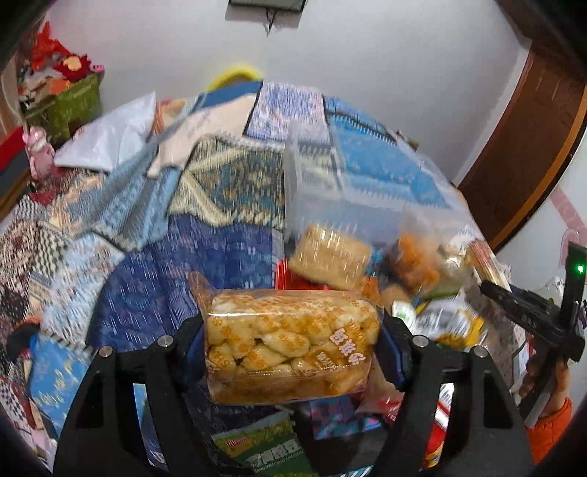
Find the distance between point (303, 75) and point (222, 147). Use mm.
1130 millimetres

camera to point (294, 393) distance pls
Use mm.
81 millimetres

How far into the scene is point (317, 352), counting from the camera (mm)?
82 millimetres

